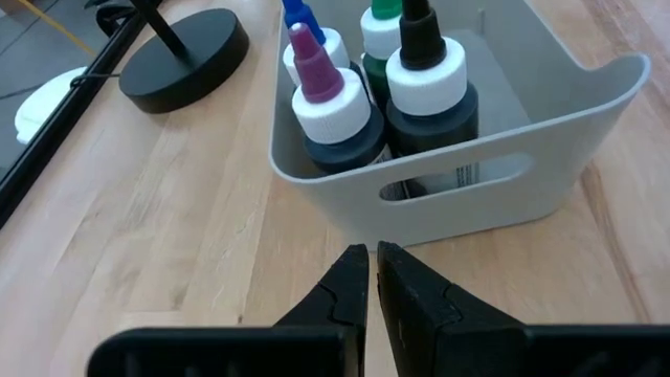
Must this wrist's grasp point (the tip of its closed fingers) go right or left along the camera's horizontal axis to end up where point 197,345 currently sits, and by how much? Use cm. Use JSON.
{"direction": "left", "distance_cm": 2.5}

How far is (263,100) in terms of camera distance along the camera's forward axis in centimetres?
31.4

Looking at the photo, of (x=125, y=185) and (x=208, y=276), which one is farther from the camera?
(x=125, y=185)

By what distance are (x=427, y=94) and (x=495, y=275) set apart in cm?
9.9

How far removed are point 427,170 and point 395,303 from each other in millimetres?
52

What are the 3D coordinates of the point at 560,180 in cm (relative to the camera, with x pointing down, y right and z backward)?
(-0.5, 9.0, -13.6)

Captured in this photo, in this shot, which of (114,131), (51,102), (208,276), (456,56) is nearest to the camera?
(456,56)

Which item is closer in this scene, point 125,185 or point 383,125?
point 383,125

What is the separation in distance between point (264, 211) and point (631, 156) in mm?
216

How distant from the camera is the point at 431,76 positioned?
114mm

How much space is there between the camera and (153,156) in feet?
1.047

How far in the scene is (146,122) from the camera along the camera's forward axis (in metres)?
0.361

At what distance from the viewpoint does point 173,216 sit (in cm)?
26.3

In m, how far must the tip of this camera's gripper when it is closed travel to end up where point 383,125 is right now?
0.051

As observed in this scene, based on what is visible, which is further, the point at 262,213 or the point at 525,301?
the point at 262,213

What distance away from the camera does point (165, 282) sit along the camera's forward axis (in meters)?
0.227

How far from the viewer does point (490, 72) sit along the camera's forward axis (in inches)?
9.45

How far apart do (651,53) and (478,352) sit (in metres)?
0.261

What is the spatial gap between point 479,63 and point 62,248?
0.368 metres

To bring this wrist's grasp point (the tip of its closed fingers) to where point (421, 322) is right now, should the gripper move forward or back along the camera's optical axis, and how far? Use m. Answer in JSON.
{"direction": "back", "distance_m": 0.043}

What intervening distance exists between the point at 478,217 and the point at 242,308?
5.51 inches

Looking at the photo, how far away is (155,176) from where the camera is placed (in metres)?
0.300

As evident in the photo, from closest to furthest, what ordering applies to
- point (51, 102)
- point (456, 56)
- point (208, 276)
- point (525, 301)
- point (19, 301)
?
point (456, 56)
point (525, 301)
point (208, 276)
point (19, 301)
point (51, 102)

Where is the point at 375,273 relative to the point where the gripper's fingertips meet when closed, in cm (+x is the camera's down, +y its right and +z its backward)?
(2.5, 1.0, -7.5)

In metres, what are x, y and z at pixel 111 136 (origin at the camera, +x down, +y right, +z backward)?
(-0.061, -0.248, -0.368)

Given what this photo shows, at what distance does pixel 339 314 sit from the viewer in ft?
0.203

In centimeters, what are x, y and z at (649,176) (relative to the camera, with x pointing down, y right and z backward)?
(-0.8, 15.5, -16.7)
